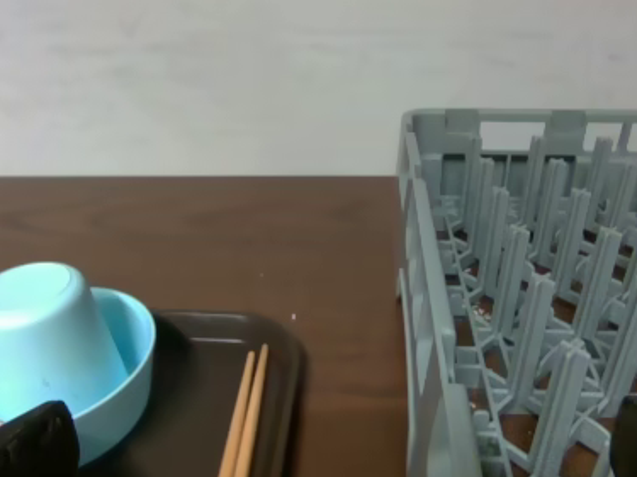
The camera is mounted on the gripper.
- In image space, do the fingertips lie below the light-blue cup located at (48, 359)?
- Yes.
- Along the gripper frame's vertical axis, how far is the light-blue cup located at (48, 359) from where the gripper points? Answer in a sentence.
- The TCP, moving up or down in the gripper's frame to center on the light-blue cup located at (48, 359), needs to go 9.0 cm down.
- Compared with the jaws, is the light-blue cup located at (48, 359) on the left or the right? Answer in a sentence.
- Aligning the TCP with the light-blue cup located at (48, 359) requires a shift to the left.
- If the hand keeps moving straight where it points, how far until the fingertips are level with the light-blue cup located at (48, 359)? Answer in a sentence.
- For the fingertips to be even with the light-blue cup located at (48, 359), the arm must advance 14.6 cm.
